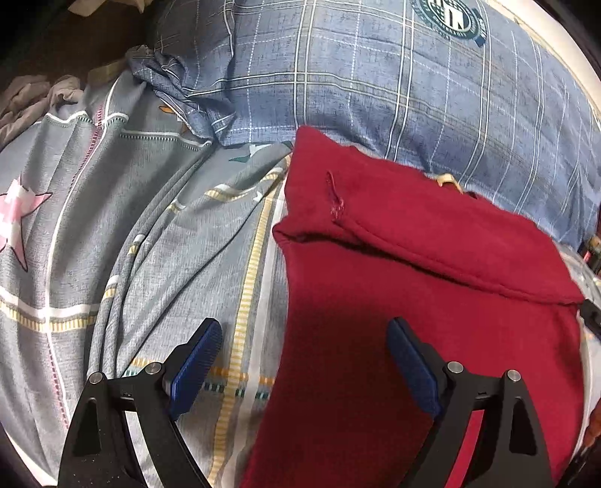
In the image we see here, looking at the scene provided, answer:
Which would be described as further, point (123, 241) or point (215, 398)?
point (123, 241)

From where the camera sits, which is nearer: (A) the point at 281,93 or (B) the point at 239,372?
(B) the point at 239,372

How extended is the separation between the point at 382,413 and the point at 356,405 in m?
0.015

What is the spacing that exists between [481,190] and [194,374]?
0.470m

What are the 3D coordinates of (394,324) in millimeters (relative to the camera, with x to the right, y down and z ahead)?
(45, 34, 104)

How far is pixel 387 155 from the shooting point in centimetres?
32.1

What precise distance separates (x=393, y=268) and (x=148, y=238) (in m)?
0.189

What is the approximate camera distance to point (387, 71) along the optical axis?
244mm

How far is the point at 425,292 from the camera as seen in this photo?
135mm

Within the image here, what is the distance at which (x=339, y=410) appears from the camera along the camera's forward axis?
9.3 cm

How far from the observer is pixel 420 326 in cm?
11.8

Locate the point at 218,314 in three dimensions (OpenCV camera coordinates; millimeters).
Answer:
(-49, 35, 131)

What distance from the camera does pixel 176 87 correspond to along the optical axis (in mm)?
240

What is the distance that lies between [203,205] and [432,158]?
0.336m

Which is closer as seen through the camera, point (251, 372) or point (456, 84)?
point (251, 372)

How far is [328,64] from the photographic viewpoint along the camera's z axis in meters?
0.248

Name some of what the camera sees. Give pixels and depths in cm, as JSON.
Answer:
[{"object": "dark red garment", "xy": [432, 285], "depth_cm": 13.8}, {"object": "blue plaid pillow", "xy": [375, 75], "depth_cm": 25.0}, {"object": "grey patterned bedsheet", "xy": [112, 225], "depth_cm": 15.0}]

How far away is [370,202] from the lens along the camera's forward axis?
0.518ft
